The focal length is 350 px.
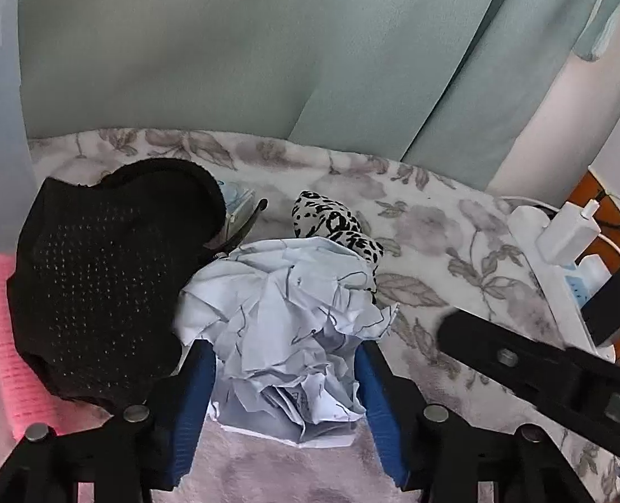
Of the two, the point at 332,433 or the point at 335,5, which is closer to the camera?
the point at 332,433

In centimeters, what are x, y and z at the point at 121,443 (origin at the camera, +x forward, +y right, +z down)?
(6.0, -4.1, 4.3)

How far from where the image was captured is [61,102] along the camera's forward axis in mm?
217

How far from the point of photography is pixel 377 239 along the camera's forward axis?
0.817ft

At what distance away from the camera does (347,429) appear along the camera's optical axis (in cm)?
10.6

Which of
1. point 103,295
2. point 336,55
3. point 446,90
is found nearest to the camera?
point 103,295

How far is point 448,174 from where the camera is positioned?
0.334 meters

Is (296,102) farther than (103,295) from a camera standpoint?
Yes

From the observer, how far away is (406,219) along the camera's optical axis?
275mm

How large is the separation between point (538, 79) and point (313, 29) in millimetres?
215

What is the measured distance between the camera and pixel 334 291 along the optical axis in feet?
0.353

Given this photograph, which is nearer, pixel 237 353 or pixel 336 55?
pixel 237 353

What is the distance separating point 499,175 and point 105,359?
1.339ft

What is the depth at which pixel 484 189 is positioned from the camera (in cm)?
36.5

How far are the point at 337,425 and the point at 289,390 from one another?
2.2cm

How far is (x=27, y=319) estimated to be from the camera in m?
0.090

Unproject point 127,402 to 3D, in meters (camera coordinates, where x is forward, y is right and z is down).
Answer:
(0.108, -0.068, 0.057)

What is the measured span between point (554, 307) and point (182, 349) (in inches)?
11.56

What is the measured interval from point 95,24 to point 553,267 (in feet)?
1.374

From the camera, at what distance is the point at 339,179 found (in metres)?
0.286

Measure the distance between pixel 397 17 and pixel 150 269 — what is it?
8.52 inches

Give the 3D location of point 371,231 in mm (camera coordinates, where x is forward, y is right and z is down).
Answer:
(253, 46, -14)

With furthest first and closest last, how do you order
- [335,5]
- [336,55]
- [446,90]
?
[446,90] → [336,55] → [335,5]
